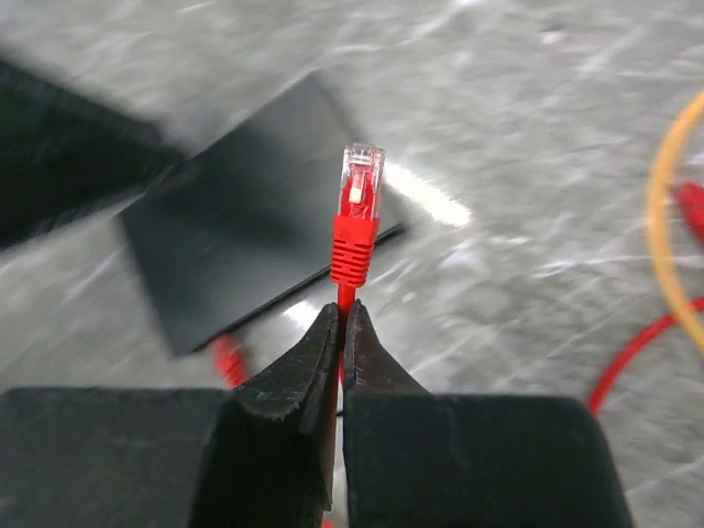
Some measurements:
Query: If I'm looking through this camera, how far away is the table at (528, 143)? Tell me briefly.
Result: Close to 0.23 metres.
Query: What's the physical length of the plug at (359, 209)? Answer in a sentence.
Result: I'd put the plug at (359, 209) at 0.04 metres.
Query: Who's farther from the camera here, the plug at (359, 209) or the black switch at (253, 220)? Tell me briefly.
Result: Farther: the black switch
